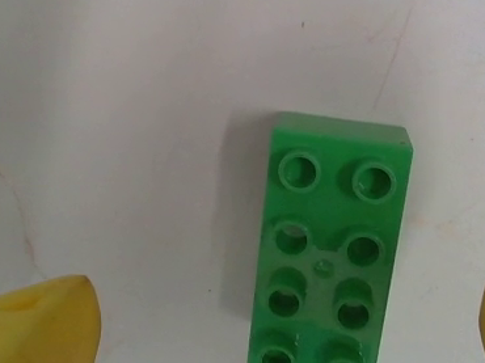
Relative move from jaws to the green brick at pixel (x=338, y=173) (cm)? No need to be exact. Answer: Right: 1 cm, then up: 1 cm, then forward: 3 cm
